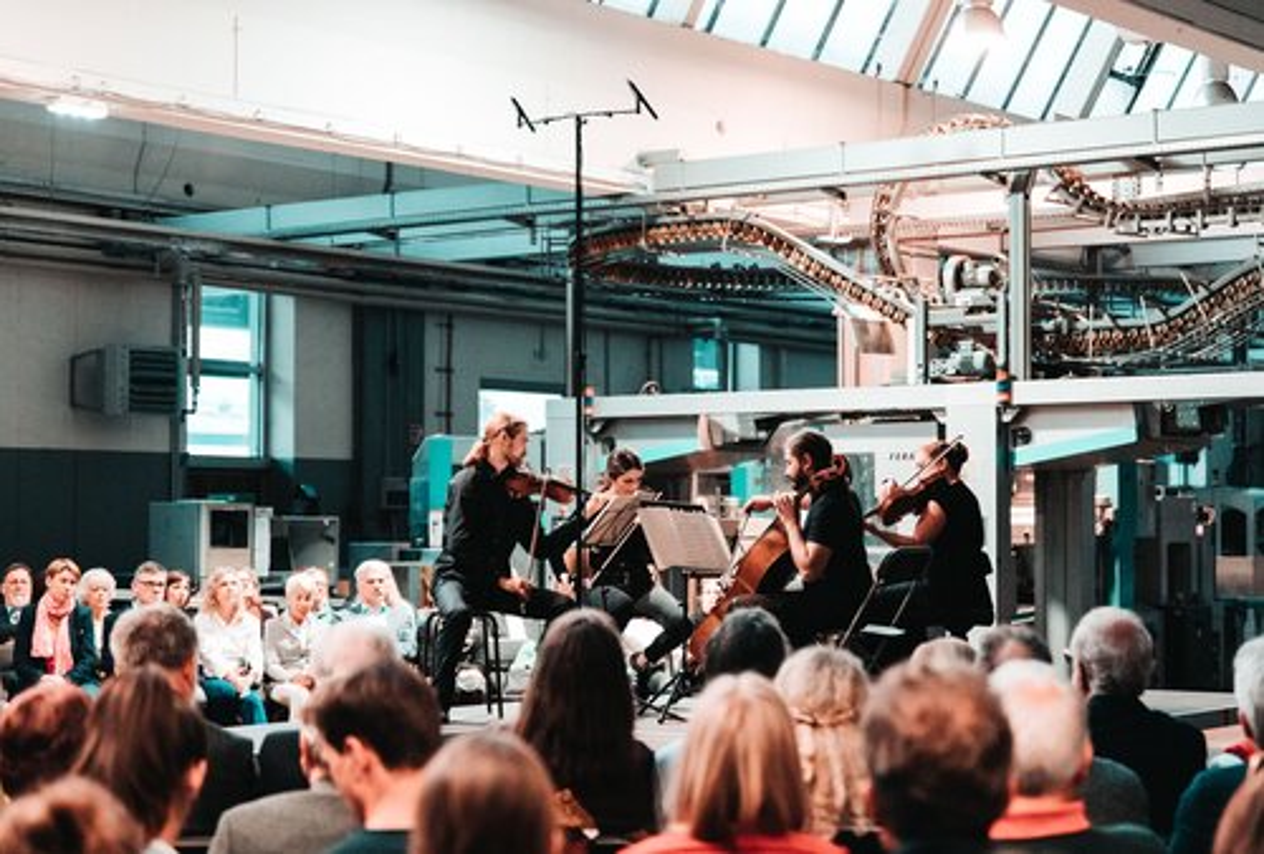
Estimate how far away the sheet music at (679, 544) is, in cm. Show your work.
Endpoints: (645, 539), (727, 540)
True span ≈ 33.7 cm
Span in pixels = √((727 - 645)² + (540 - 539)²) = 82 px
Focal length ≈ 2150 px
Depth = focal length · true span / span in pixels = 2150 · 33.7 / 82 = 883.6 cm
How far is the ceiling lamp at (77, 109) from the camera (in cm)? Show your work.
Endpoints: (47, 103), (109, 113)
True span ≈ 31.1 cm
Span in pixels = √((109 - 47)² + (113 - 103)²) = 63 px
Depth = focal length · true span / span in pixels = 2150 · 31.1 / 63 = 1061.3 cm
